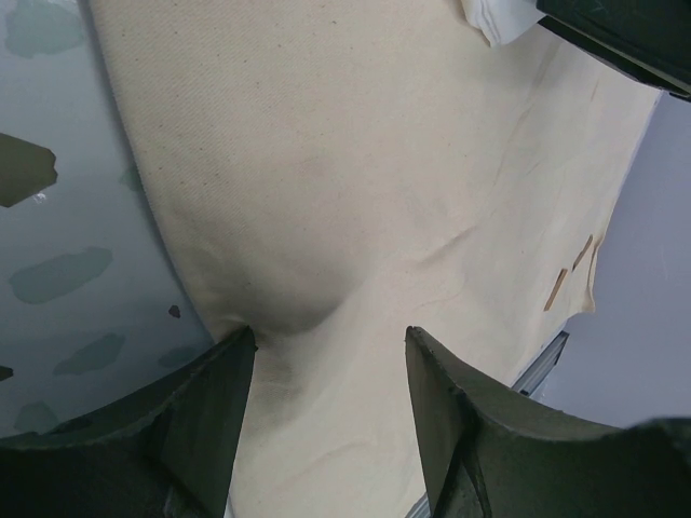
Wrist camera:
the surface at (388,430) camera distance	28.7 centimetres.
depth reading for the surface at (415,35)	15.1 centimetres.
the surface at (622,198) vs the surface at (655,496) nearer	The surface at (655,496).
